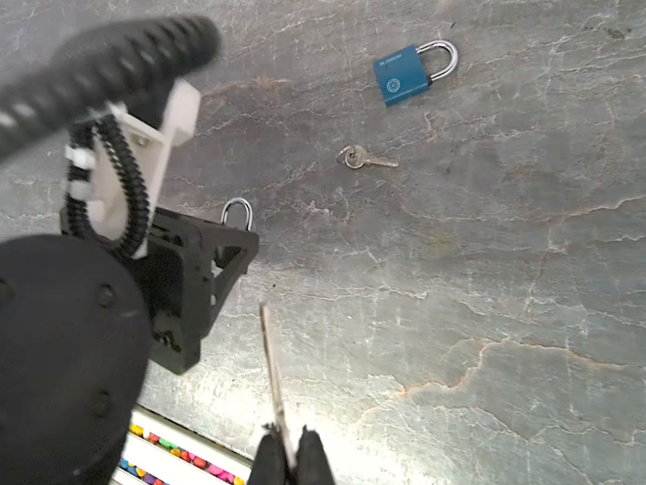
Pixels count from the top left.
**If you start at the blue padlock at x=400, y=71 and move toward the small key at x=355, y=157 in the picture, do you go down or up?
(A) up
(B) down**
B

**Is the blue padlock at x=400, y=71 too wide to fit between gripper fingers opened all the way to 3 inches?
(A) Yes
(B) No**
B

